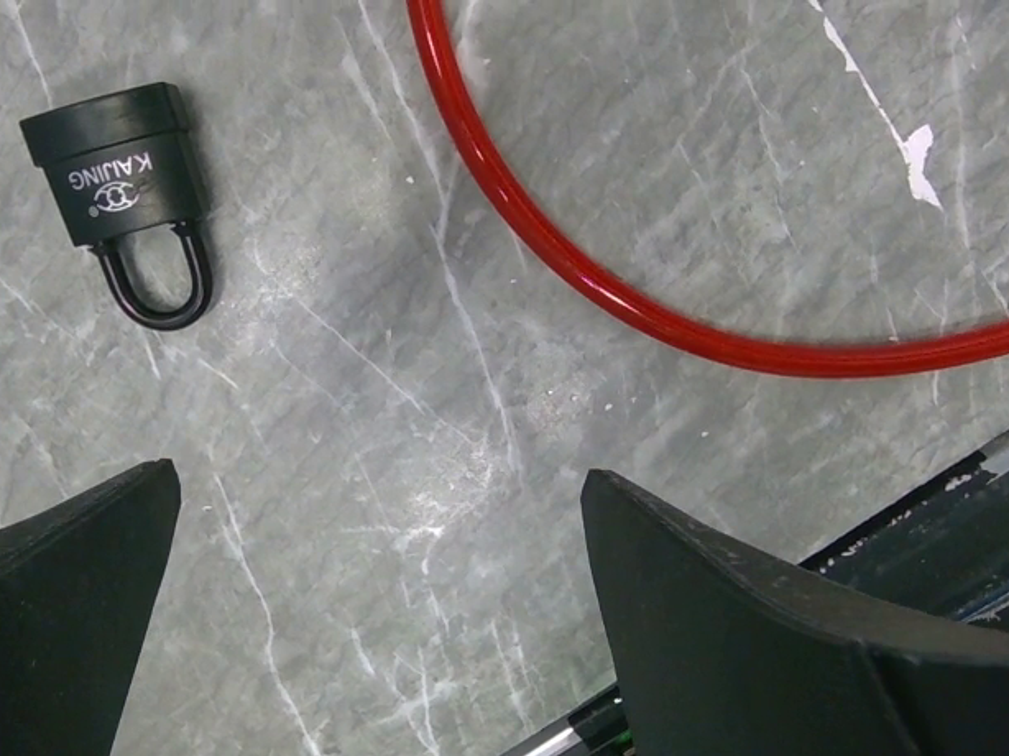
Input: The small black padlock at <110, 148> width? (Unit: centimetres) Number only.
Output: 5.3
